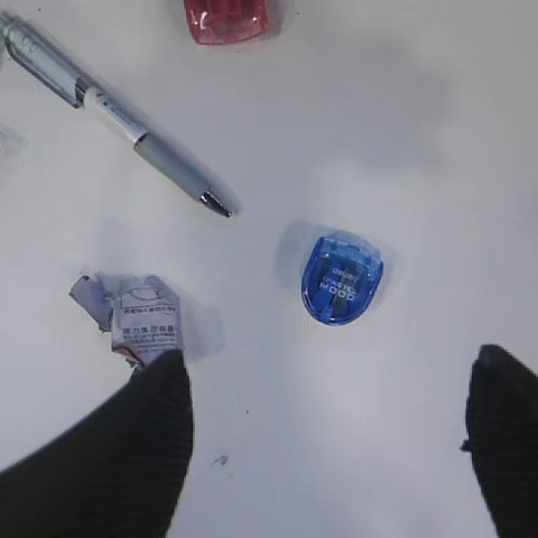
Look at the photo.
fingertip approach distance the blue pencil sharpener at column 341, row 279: 14 centimetres
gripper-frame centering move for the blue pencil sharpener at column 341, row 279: 1 centimetre right; 5 centimetres down
